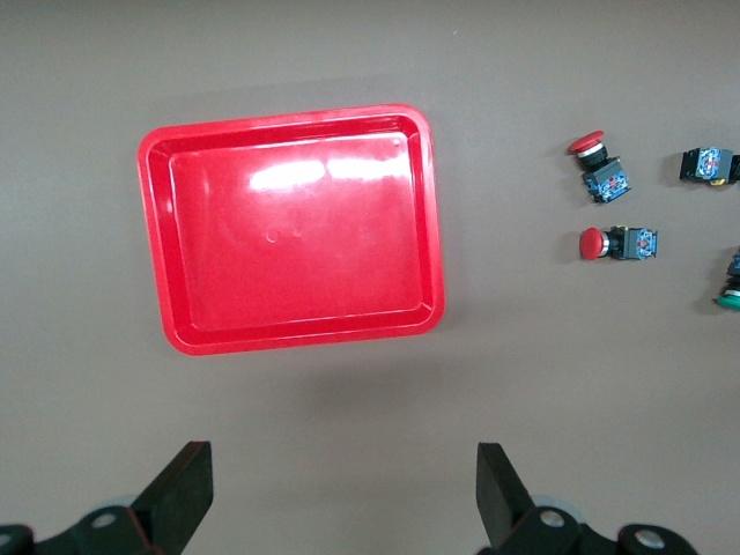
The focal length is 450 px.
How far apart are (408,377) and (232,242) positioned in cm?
27.2

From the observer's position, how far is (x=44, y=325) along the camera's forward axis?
55.0 cm

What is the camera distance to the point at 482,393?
1.857 ft

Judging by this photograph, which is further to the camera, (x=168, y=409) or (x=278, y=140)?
(x=168, y=409)

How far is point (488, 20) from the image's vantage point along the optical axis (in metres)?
0.511

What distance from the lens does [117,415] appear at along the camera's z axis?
565mm

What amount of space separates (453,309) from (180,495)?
454mm

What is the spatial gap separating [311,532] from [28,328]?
0.442 metres

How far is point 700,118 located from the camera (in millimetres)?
527

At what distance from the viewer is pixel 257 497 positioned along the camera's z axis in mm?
581

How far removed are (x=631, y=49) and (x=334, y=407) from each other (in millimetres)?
556

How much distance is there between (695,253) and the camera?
0.547 meters

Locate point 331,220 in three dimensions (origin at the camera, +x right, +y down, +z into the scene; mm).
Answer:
(-51, -74, 536)

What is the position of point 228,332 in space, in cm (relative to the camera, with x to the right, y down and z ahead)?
(-17.7, 6.1, 54.6)

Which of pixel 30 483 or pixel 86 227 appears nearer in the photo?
pixel 86 227

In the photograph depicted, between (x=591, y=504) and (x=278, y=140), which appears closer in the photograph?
(x=278, y=140)

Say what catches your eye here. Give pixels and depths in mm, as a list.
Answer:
- red tray (295, 231): 538 mm

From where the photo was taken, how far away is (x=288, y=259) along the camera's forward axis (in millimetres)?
541
